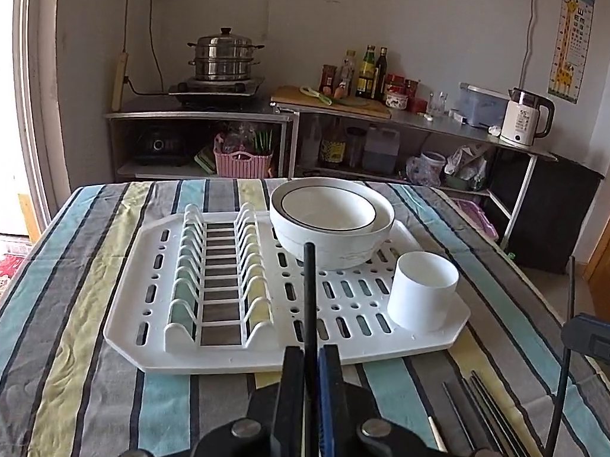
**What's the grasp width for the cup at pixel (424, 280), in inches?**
2.5 inches

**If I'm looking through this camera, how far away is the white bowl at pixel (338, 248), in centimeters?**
39.6 centimeters

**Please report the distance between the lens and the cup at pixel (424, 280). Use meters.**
0.373 meters

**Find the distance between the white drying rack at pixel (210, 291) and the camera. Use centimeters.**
39.7 centimeters

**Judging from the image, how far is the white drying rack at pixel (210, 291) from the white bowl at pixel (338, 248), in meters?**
0.150 meters

